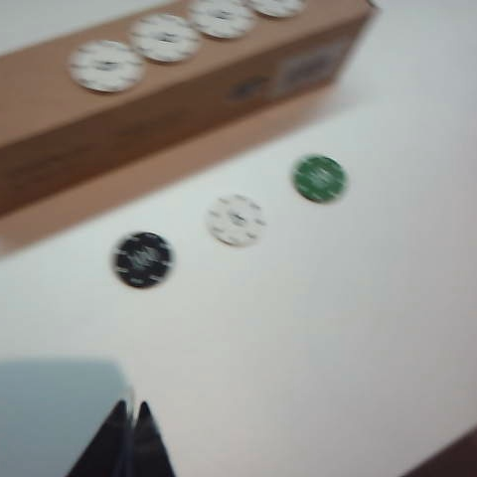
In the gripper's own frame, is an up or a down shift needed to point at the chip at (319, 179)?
down

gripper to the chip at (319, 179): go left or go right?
right

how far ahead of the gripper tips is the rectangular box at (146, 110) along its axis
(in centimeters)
21.5

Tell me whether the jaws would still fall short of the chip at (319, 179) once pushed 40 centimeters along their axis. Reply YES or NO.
NO.

